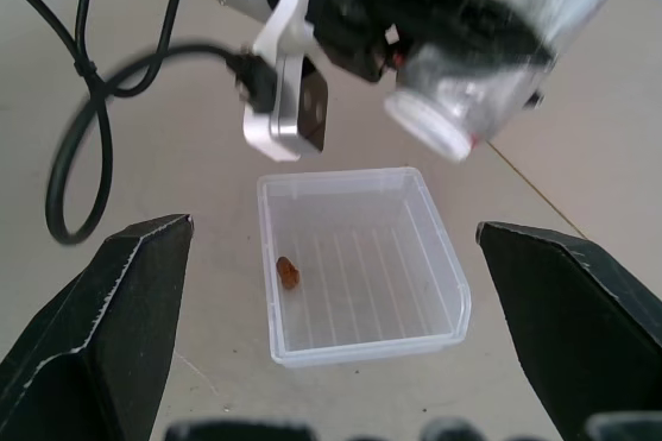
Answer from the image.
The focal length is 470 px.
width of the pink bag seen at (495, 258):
no pink bag in this image
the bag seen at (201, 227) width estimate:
bag not visible
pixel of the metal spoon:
no metal spoon visible
